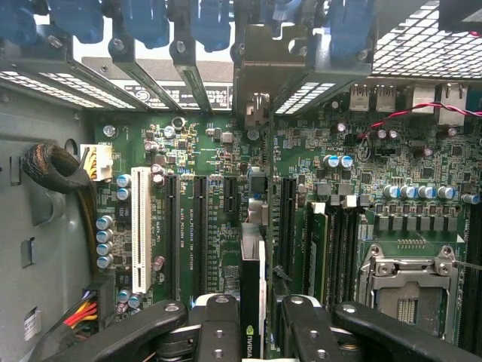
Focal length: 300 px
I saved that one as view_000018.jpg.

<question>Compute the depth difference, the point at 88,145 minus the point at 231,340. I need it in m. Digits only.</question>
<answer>0.103</answer>
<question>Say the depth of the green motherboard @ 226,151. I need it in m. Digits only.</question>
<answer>0.210</answer>
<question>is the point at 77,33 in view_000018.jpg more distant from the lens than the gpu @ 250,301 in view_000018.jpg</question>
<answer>Nope.</answer>
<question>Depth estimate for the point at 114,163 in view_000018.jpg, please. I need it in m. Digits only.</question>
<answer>0.207</answer>
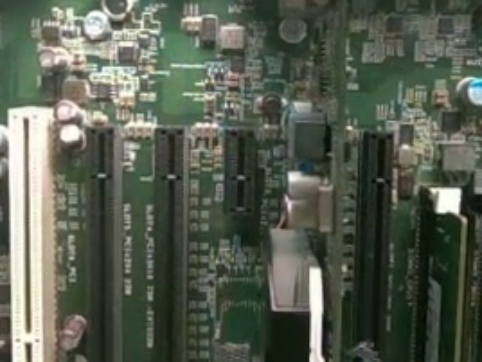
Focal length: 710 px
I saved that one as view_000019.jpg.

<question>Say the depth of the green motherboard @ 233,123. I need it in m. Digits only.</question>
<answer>0.216</answer>
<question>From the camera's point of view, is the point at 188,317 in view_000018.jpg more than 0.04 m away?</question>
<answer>Yep.</answer>
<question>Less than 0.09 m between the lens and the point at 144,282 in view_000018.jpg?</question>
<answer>Nope.</answer>
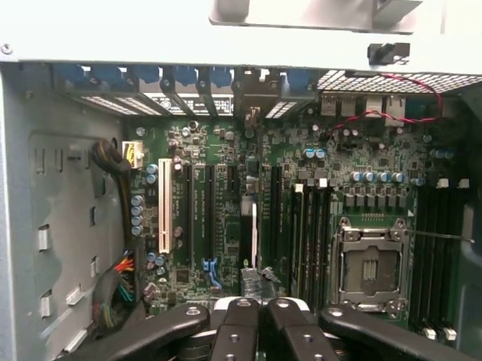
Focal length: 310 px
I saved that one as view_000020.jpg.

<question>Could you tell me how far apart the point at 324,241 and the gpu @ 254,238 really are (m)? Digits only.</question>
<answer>0.105</answer>
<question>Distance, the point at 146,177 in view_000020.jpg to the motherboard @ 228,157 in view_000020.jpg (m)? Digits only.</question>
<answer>0.078</answer>
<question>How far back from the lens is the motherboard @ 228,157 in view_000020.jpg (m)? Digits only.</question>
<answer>0.288</answer>
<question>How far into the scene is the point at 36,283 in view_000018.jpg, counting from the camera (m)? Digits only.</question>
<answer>0.159</answer>
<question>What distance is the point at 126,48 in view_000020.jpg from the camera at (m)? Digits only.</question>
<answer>0.133</answer>
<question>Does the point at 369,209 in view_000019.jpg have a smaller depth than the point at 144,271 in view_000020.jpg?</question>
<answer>Yep.</answer>
